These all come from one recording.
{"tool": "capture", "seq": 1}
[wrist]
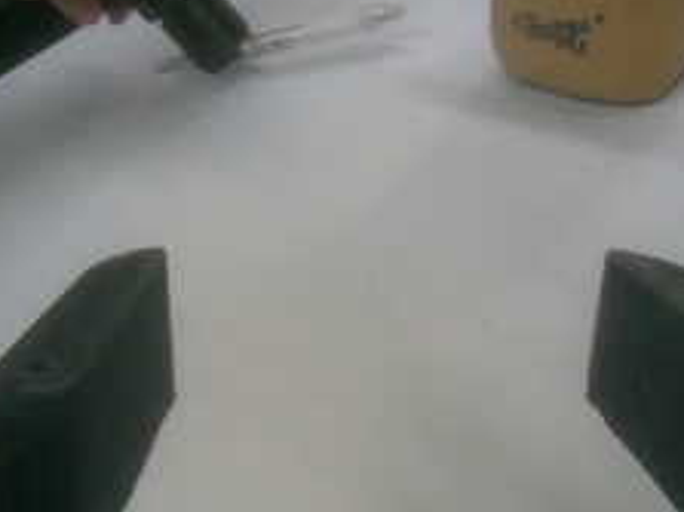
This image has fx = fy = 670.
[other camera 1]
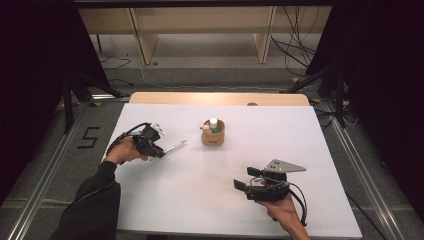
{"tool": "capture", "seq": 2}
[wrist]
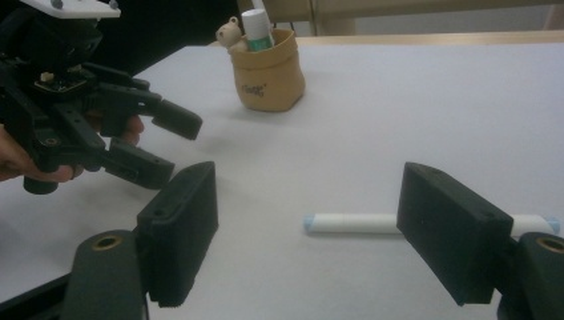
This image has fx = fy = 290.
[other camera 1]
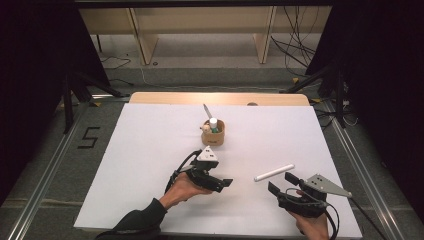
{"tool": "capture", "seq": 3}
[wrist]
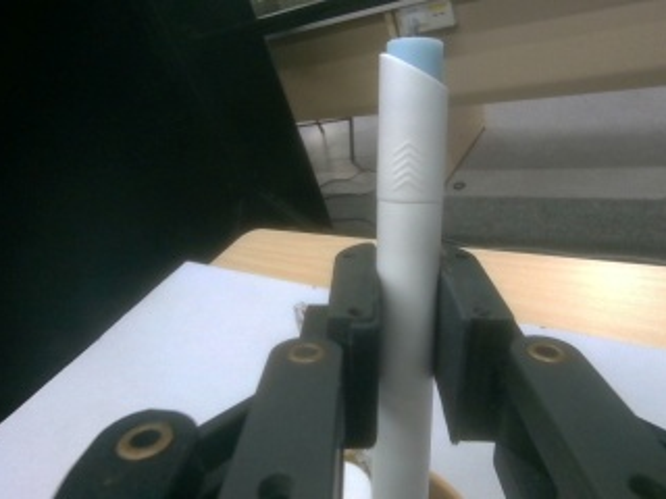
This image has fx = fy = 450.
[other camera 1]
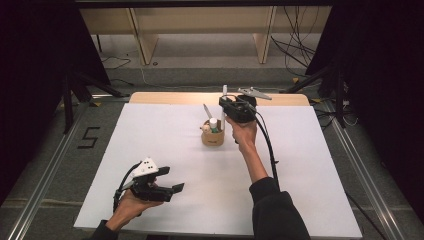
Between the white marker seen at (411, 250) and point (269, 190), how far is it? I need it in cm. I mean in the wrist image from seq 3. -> 137.6 centimeters
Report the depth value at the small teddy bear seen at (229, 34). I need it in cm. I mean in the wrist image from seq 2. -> 31.1 centimeters
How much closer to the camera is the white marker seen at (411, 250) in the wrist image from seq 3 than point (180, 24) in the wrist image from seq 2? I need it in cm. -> 131.3 centimeters
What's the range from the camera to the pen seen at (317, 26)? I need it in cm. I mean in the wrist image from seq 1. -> 35.4 centimeters
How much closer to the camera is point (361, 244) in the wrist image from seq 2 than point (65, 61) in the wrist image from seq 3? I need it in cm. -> 90.0 centimeters
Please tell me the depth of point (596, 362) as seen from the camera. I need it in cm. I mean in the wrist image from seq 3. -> 26.0 centimeters
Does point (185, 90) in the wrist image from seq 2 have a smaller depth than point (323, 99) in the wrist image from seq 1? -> no
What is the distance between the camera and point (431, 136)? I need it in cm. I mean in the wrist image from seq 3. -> 8.0 centimeters
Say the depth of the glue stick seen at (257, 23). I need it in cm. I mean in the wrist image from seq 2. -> 30.7 centimeters
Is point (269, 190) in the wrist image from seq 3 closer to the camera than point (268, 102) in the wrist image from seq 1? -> no
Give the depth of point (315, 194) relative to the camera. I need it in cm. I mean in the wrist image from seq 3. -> 144.5 centimeters
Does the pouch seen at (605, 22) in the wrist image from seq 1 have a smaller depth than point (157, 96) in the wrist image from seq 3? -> yes
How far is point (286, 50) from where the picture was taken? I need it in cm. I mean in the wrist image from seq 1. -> 37.1 centimeters
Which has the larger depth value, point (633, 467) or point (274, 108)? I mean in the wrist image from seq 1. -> point (274, 108)
